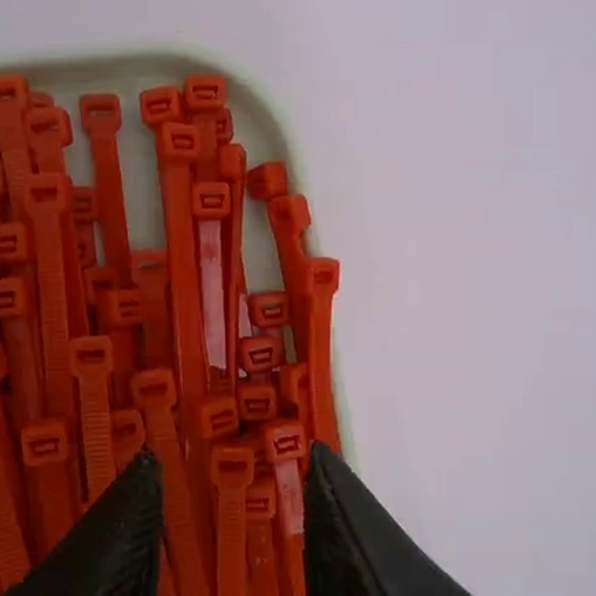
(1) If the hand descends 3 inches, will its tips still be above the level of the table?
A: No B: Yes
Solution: A
